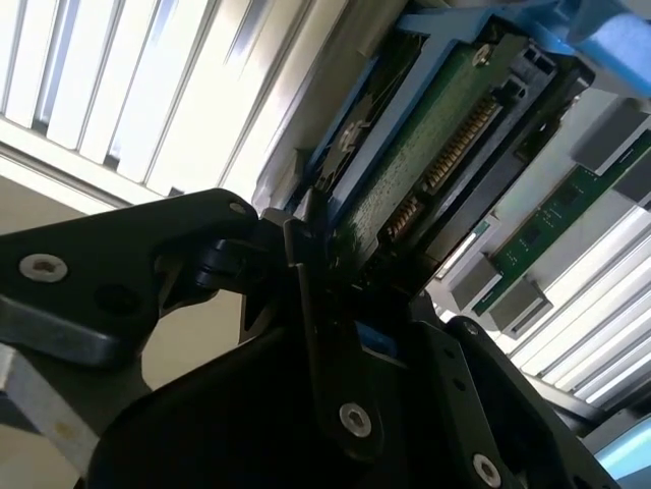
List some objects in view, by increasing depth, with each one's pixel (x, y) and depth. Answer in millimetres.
1. green circuit board: [459, 85]; 96 mm
2. green circuit board: [582, 187]; 226 mm

